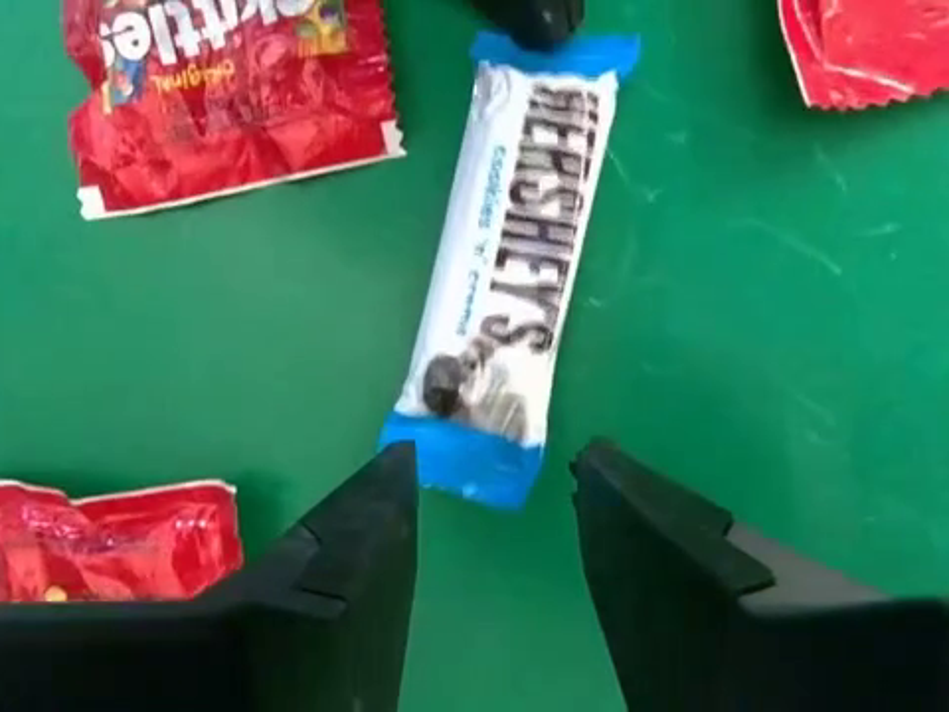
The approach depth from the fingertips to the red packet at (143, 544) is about 2.2 cm.
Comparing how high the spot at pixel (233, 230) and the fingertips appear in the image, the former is higher.
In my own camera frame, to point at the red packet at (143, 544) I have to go down.
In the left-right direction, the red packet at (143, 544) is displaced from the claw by 7.7 cm to the left.
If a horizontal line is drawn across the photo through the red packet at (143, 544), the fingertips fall above it.
